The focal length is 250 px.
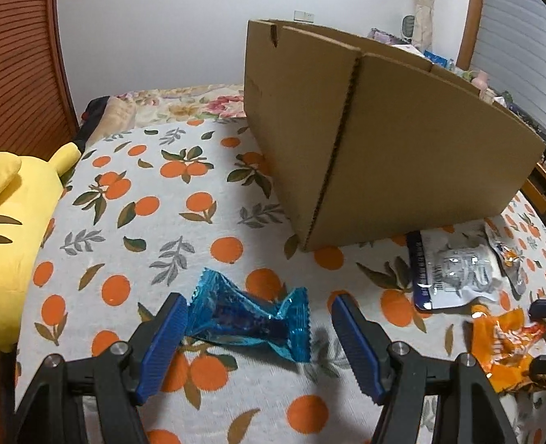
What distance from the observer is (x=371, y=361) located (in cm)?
7.0

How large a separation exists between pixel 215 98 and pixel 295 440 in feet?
3.929

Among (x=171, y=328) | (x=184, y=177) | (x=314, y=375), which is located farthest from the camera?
(x=184, y=177)

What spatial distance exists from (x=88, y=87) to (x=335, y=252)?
2165 millimetres

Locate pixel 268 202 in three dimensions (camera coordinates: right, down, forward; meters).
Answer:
(-0.003, -0.015, 0.193)

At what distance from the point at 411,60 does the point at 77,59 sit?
2101mm

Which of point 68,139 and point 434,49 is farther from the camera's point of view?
point 434,49

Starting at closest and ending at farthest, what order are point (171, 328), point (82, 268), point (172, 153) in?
point (171, 328)
point (82, 268)
point (172, 153)

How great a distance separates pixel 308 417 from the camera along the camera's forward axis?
9.5 cm

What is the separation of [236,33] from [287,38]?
189.4cm

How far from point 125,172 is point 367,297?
225 millimetres

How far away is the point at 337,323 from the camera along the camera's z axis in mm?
108

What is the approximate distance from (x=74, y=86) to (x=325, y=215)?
7.236 ft

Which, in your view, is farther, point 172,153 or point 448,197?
point 172,153

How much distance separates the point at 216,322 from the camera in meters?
0.116

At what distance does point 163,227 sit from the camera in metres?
0.165

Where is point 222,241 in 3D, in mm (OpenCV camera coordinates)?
(-33, 13, 163)

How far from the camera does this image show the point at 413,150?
0.112 meters

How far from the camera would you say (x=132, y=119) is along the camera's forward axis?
774 millimetres

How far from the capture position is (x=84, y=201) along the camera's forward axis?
0.172 m

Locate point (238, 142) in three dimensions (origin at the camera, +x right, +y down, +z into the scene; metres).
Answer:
(-0.035, -0.082, 0.250)

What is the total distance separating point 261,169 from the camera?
22.2 cm

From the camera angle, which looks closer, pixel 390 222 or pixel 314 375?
pixel 314 375
